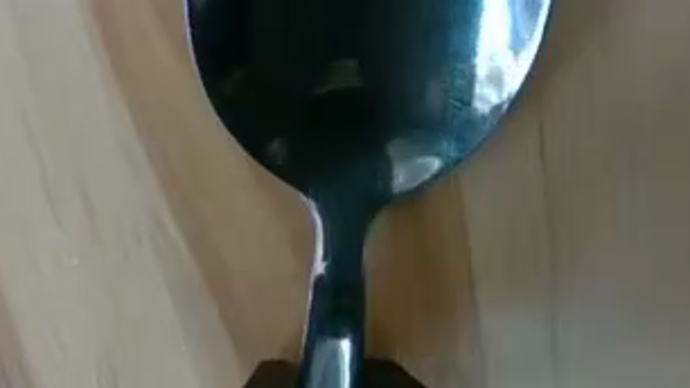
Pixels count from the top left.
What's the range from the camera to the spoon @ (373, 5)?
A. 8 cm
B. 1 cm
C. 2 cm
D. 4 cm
A.
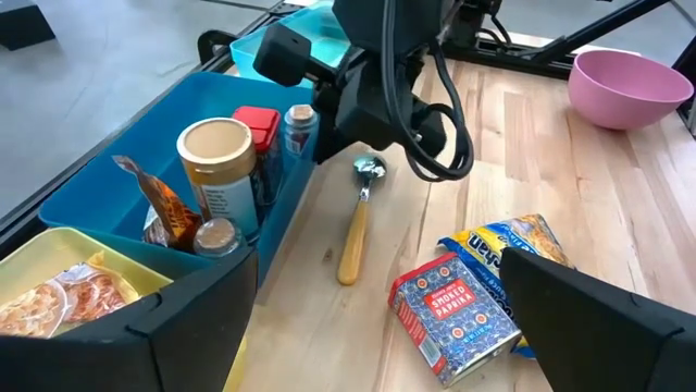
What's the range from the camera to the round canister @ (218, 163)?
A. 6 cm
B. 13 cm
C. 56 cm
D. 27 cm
D.
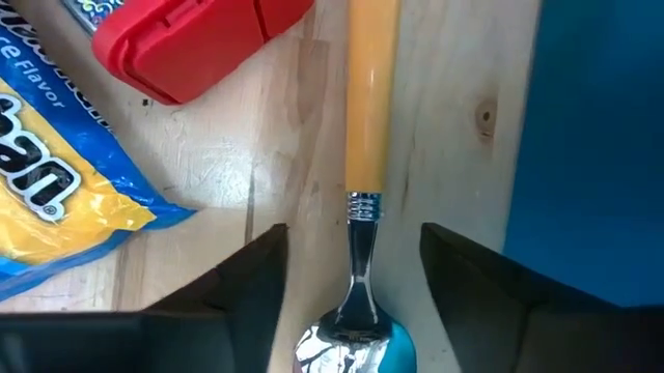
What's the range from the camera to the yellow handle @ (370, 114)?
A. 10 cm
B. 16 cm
A.
